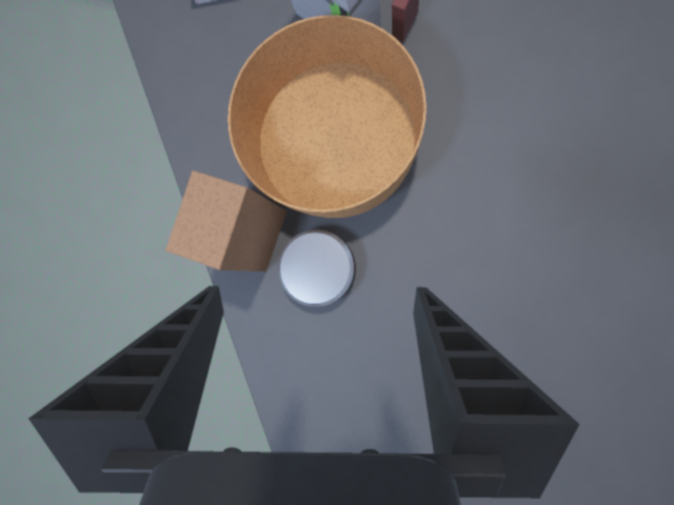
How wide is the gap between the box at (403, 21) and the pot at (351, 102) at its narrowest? 1.6 in
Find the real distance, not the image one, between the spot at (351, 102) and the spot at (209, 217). 9.1 in
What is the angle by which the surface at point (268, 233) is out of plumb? 0 degrees
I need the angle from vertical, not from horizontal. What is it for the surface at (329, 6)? 0 degrees
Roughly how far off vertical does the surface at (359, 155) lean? 90 degrees
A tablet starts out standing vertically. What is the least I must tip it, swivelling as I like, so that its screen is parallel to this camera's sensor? 81 degrees
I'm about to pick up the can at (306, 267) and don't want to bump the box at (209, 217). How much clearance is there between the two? 0.7 in
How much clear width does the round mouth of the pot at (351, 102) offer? 7.6 in
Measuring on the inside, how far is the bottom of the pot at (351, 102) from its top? 3.2 in
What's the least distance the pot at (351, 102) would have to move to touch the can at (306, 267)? 0.6 in
